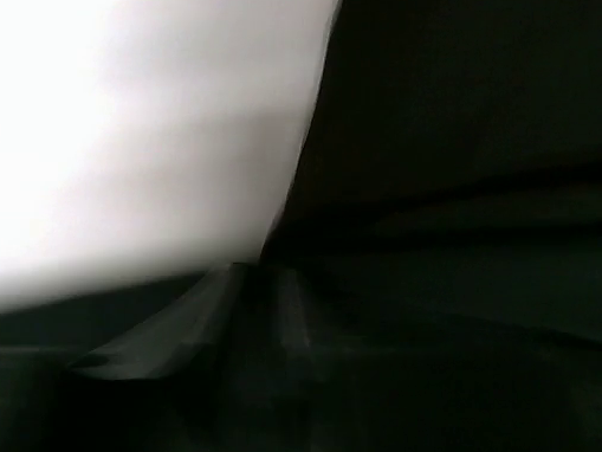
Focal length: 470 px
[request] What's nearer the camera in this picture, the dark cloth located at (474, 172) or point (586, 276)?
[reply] dark cloth located at (474, 172)
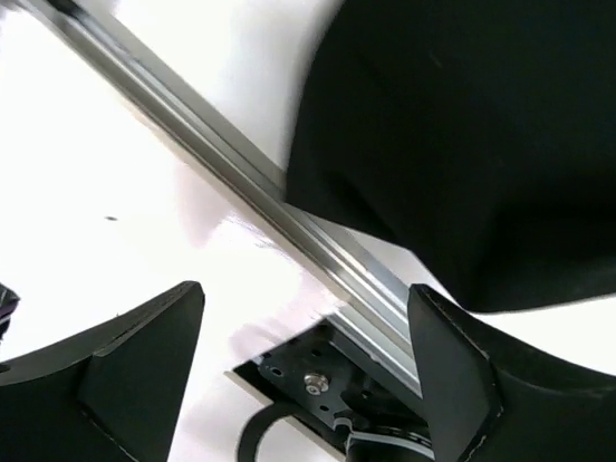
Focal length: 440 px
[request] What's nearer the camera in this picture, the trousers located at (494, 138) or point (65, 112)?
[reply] trousers located at (494, 138)
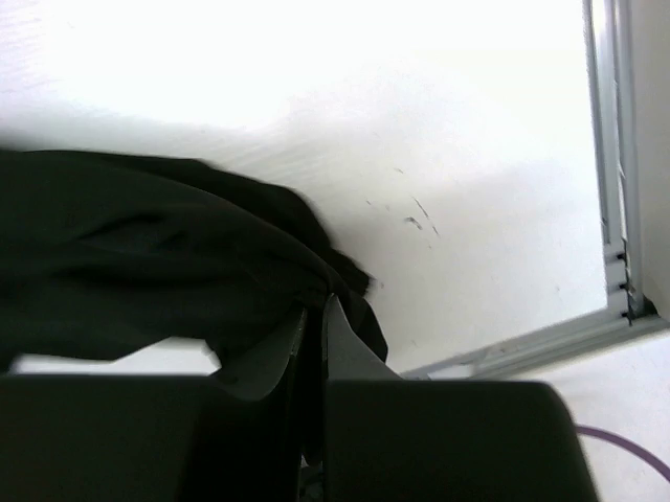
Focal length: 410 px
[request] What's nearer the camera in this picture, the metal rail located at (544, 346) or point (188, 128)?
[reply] point (188, 128)
